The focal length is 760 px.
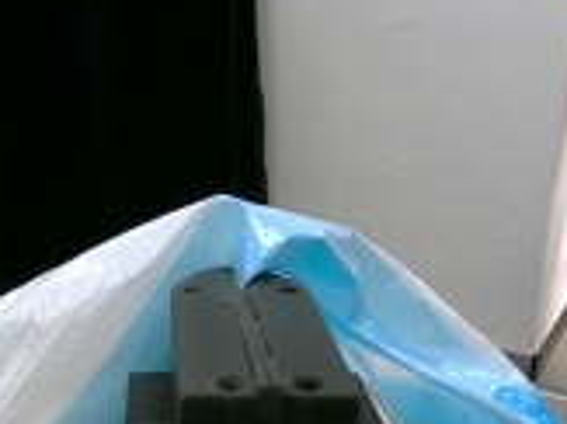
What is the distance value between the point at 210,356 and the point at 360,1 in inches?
70.93

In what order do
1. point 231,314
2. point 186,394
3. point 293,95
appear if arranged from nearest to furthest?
point 186,394 < point 231,314 < point 293,95

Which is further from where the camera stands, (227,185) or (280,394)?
(227,185)

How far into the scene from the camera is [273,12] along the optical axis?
1.899 m

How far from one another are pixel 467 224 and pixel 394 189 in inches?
7.33

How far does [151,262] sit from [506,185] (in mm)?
1754

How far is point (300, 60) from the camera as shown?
190.5 centimetres

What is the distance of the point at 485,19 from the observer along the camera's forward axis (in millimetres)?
1723

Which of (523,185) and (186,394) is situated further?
(523,185)

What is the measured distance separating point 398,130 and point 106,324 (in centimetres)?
177.3

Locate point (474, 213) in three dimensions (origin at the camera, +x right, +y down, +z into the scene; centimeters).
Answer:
(43.2, 0.9, 183.9)

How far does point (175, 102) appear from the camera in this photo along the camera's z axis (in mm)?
1652

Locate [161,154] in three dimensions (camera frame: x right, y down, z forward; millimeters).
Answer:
(-273, -127, 1683)

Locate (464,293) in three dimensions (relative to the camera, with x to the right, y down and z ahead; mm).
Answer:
(428, 201, 1899)

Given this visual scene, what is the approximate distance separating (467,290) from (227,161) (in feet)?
2.193

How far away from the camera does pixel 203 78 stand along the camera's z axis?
163.2 cm

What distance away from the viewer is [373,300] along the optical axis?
0.135 metres

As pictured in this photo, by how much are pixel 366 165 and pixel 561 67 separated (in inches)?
18.11

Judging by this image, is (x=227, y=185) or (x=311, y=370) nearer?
(x=311, y=370)

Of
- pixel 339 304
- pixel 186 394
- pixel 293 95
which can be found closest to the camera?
pixel 186 394

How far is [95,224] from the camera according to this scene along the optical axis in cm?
164.9

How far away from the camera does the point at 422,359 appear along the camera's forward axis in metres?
0.135

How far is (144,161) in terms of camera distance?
1683mm
